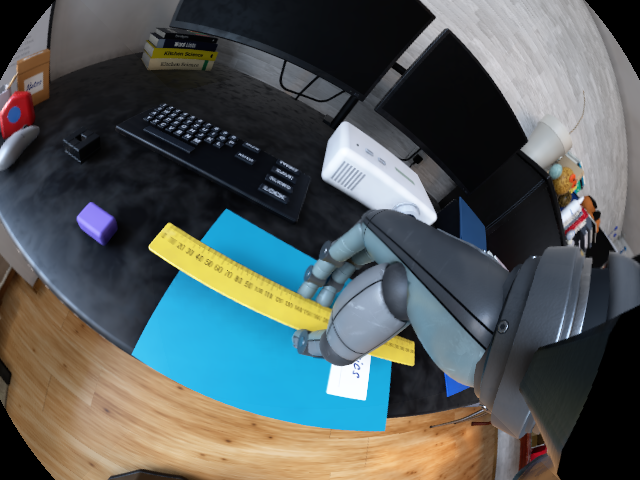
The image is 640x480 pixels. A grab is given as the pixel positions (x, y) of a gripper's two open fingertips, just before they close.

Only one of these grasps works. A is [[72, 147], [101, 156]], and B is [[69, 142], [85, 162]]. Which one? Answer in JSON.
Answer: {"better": "B", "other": "finger_hits_object"}

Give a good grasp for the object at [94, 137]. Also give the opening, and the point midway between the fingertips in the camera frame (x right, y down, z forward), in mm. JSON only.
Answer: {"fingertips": [[56, 158], [100, 137]], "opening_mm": 87, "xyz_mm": [-369, -142, 154]}

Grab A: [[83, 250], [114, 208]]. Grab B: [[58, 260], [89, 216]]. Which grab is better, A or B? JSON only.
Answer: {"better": "A", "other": "finger_hits_object"}

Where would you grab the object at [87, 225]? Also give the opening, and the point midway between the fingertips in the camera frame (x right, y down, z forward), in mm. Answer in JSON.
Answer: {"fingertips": [[85, 245], [110, 212]], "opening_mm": 52, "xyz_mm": [-245, -13, 147]}

